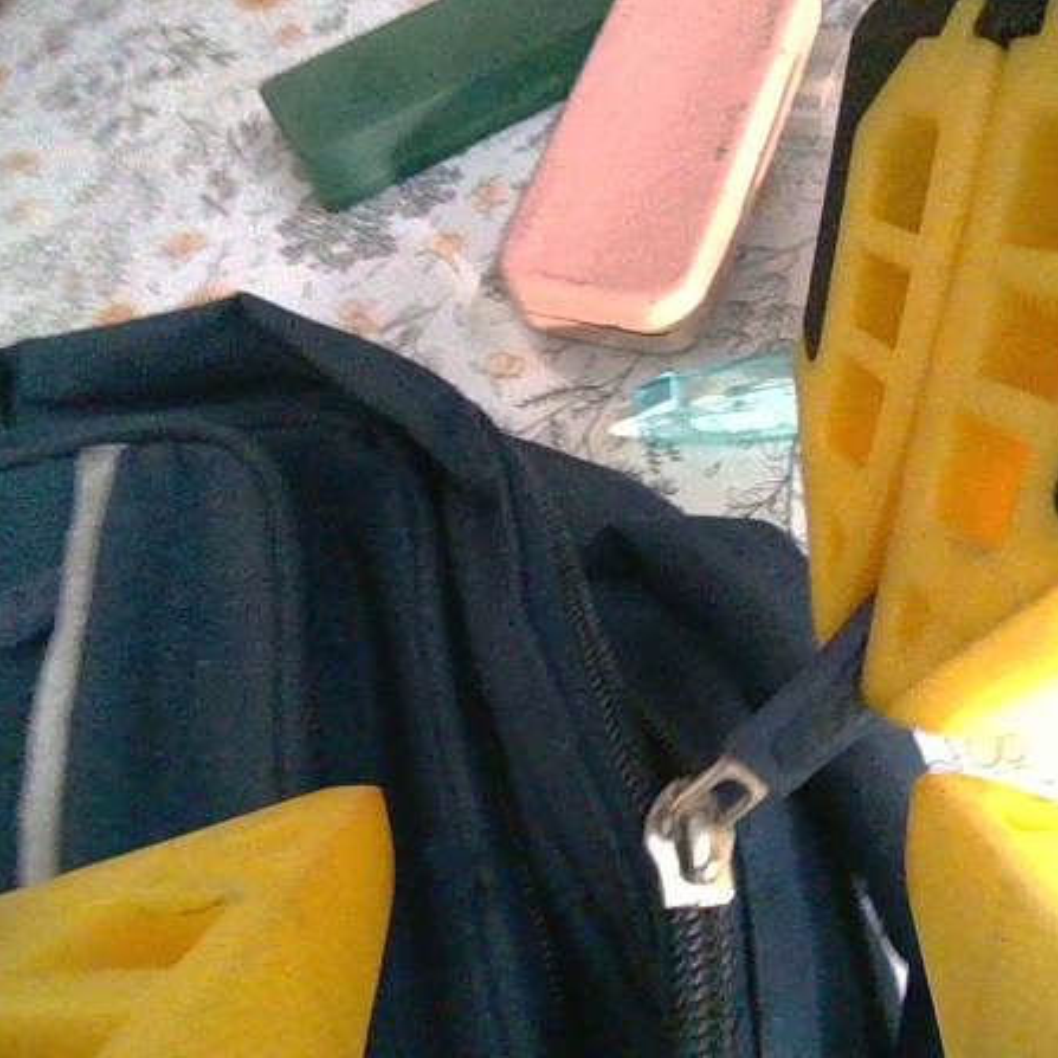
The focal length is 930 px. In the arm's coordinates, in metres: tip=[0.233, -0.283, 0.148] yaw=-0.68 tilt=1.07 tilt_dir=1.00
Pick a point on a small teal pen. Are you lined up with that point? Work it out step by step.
Small teal pen: at (718, 408)
Where the gripper would land, going straight down: (670, 859)
Gap right in the image ≈ 0.001 m
Gap up in the image ≈ 0.145 m
Image right, in the arm's axes = (cos(yaw), sin(yaw)) = (cos(-0.68), sin(-0.68)) = (0.778, -0.629)
Image up, in the arm's axes = (-sin(yaw), cos(yaw)) = (0.629, 0.778)
Move = gap right * image right + gap up * image up = 0.001 * (0.778, -0.629) + 0.145 * (0.629, 0.778) = (0.092, 0.112) m
Goal = tip + move = (0.233, -0.283) + (0.092, 0.112) = (0.325, -0.171) m
Distance to move = sqrt(0.092^2 + 0.112^2) = 0.145 m
Lined up (within 0.02 m)? 0.145 >= 0.02, so no
